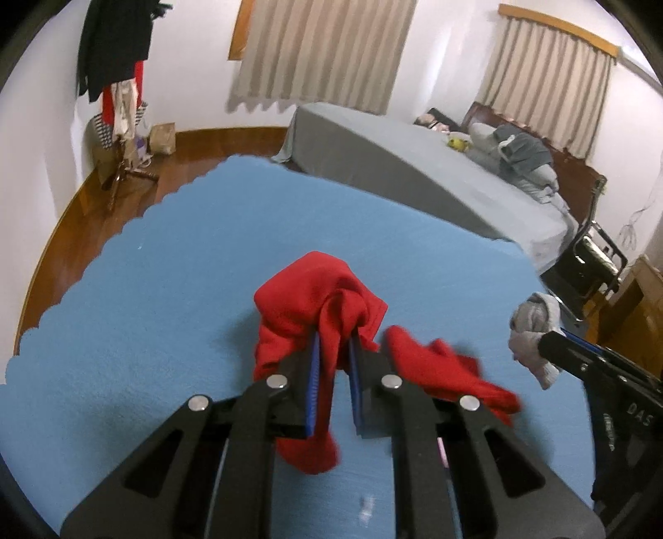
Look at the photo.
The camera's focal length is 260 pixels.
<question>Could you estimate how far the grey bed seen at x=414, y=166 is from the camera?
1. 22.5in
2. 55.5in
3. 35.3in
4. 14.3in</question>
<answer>3</answer>
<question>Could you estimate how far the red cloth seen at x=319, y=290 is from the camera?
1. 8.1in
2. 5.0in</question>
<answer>2</answer>
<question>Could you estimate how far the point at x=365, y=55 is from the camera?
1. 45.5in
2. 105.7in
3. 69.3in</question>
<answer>3</answer>
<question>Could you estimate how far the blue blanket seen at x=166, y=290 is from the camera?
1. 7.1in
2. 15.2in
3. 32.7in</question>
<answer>1</answer>
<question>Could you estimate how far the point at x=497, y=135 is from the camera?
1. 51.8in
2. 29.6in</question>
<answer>1</answer>
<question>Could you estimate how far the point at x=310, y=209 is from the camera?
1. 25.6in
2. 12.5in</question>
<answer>2</answer>
